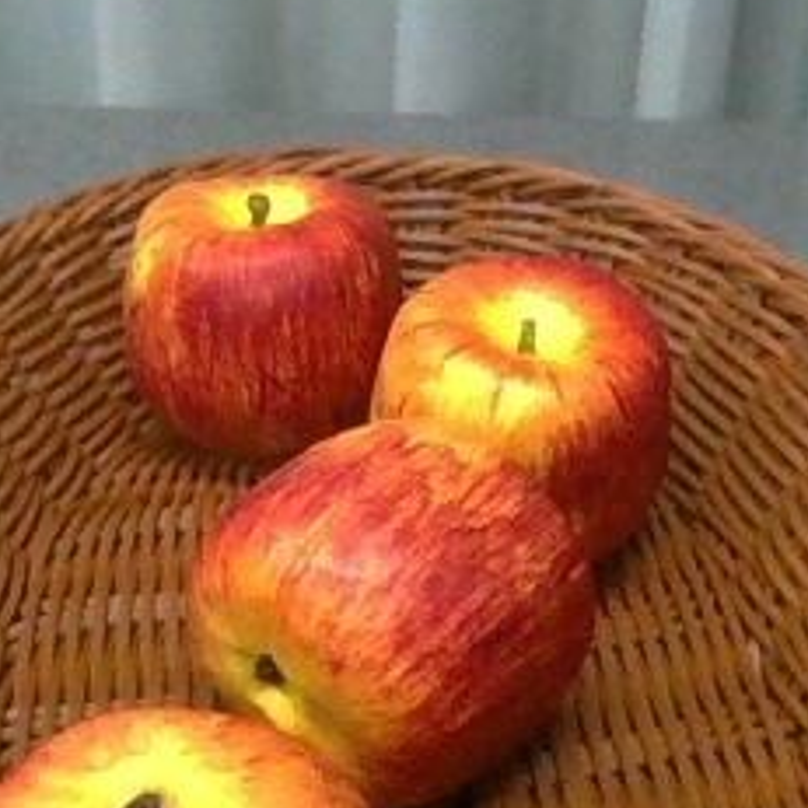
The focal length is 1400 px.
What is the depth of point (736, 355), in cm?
34.4
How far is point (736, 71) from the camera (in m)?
0.65
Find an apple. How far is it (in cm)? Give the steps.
Pixel: (393, 599)
Edges: (269, 478), (527, 735)
Apparent size = sqrt((527 - 269)^2 + (735 - 478)^2) = 364 px
Actual size: about 6.5 cm
Depth = focal length * actual size / apparent size = 1400 * 6.5 / 364 = 25.0 cm
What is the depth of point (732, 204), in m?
0.55
